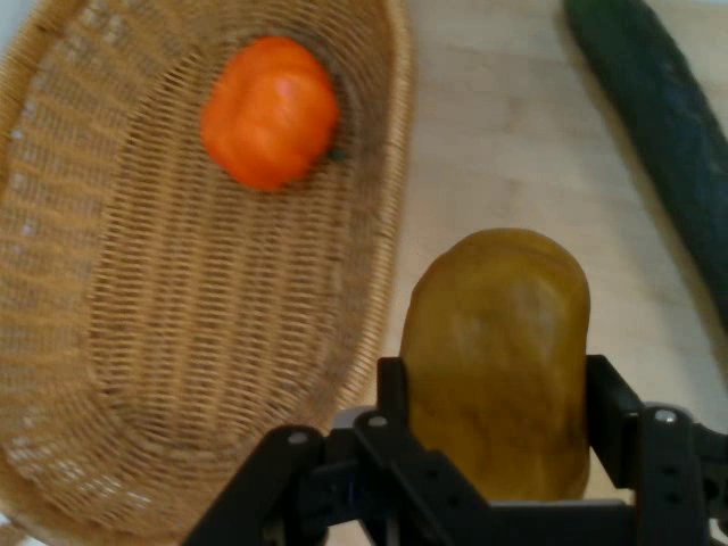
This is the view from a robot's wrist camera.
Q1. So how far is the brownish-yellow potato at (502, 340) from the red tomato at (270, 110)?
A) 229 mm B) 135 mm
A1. A

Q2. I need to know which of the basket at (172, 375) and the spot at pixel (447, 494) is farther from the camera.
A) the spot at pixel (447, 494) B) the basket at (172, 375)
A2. B

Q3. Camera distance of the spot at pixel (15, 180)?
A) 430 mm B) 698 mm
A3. A

